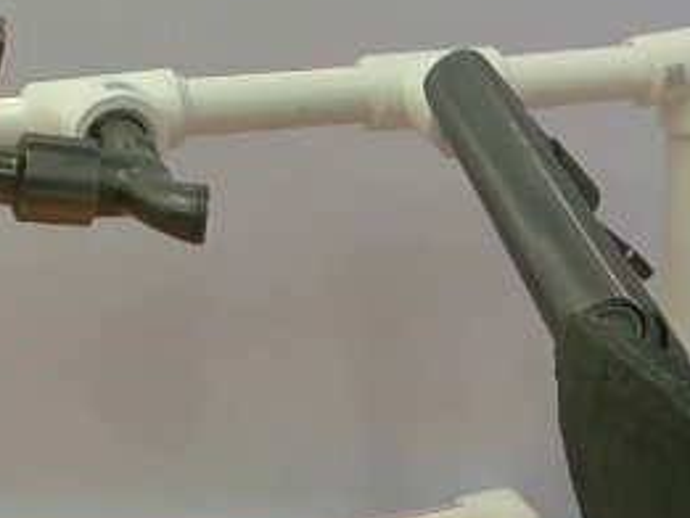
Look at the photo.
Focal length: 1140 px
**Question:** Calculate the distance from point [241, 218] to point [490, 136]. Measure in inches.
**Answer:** About 17.2in.

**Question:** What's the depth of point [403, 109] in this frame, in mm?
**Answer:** That's 472mm.

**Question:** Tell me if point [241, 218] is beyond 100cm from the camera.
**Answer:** no

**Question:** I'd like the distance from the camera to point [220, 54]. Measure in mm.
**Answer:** It's 753mm away.

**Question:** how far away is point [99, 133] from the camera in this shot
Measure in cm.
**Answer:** That's 41.6cm.

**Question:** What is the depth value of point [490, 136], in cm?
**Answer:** It's about 37.3cm away.

